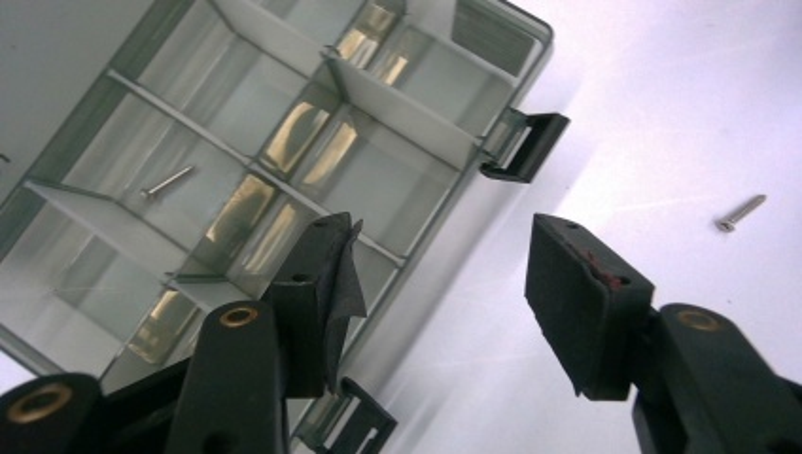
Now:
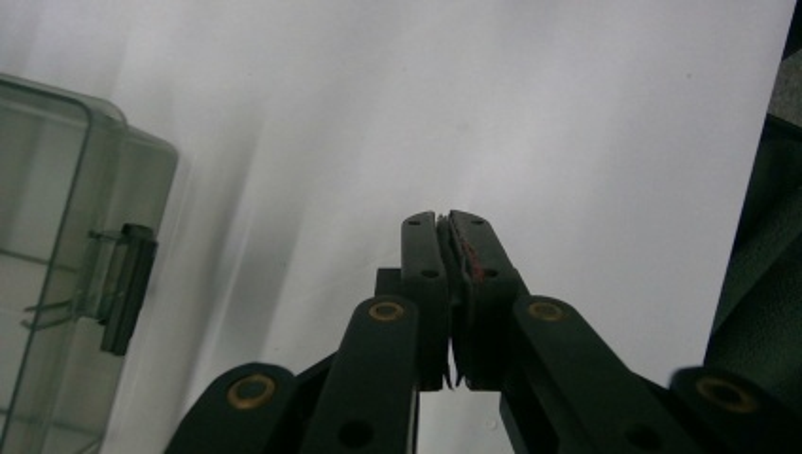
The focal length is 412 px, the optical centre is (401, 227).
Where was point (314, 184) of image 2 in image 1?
[605, 138]
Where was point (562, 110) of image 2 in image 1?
out of view
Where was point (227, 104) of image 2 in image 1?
[560, 67]
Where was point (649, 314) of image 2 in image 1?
out of view
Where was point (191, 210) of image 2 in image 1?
hidden
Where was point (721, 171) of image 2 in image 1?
out of view
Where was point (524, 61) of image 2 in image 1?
[783, 98]
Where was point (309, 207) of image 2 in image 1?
[596, 152]
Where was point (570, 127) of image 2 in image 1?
out of view
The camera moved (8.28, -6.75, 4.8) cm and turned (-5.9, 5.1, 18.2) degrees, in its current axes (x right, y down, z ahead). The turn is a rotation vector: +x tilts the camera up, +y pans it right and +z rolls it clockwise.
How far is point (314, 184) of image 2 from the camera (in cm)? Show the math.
In image 1: (605, 138)
Lens distortion: small
With the camera's turn undone = (605, 138) rotated by (5.9, -5.1, -18.2) degrees = (524, 43)
Parallax in x = 524 - 314 = 210 px
Pixels from centre = 524 - 401 = 123 px
Depth = (focal length · move right - pixels from centre · move ahead) / parallax = (412 · 8.28 - 123 · 4.8) / 210 = (3411.36 - 590.4) / 210 = 2820.96 / 210 = 13.4 cm
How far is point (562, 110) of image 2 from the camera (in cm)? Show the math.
In image 1: out of view, so can't triangulate
Depth by eye ≈ 13.7 cm
